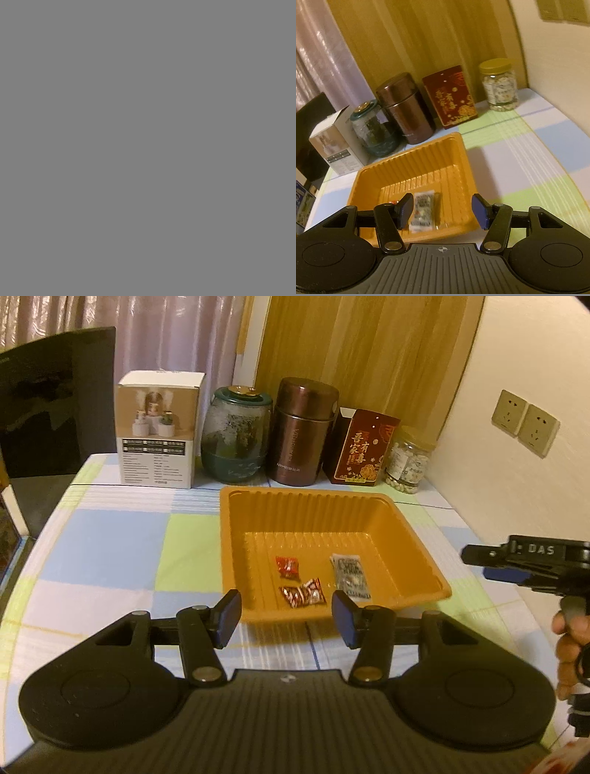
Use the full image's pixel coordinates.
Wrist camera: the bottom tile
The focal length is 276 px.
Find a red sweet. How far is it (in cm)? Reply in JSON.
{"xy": [288, 567], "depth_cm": 34.8}
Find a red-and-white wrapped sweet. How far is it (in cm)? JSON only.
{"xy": [303, 594], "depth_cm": 32.6}
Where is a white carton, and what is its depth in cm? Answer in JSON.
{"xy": [159, 432], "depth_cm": 37.2}
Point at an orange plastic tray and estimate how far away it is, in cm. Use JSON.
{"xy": [313, 517], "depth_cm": 41.5}
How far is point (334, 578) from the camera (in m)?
0.362
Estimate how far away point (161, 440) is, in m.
0.381
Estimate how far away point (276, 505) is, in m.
0.392
